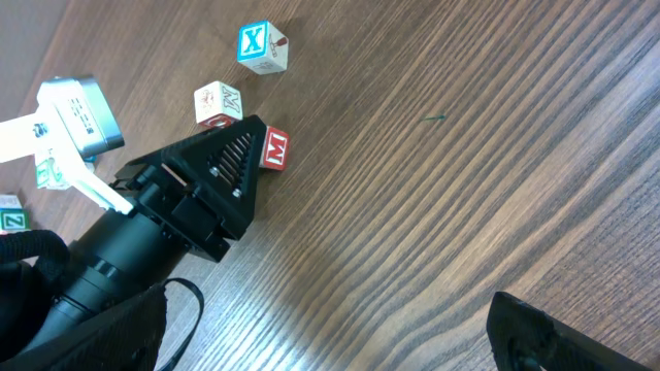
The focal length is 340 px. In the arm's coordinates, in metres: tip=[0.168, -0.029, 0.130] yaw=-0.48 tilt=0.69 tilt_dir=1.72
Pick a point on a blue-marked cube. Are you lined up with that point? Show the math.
Blue-marked cube: at (262, 53)
Going straight down, the gripper lands at: (421, 259)
Error right in the image ≈ -0.111 m
Error up in the image ≈ 0.155 m
Image right, in the arm's axes = (cos(yaw), sin(yaw)) = (cos(-0.48), sin(-0.48)) = (0.887, -0.462)
Image up, in the arm's axes = (-sin(yaw), cos(yaw)) = (0.462, 0.887)
Move = error right × image right + error up × image up = -0.111 × (0.887, -0.462) + 0.155 × (0.462, 0.887) = (-0.027, 0.189) m
New position = tip + move = (0.168, -0.029) + (-0.027, 0.189) = (0.141, 0.160) m
Length of the move = √((-0.027)² + 0.189²) = 0.191 m
Lined up (within 0.02 m)? 0.191 ≥ 0.02, so no
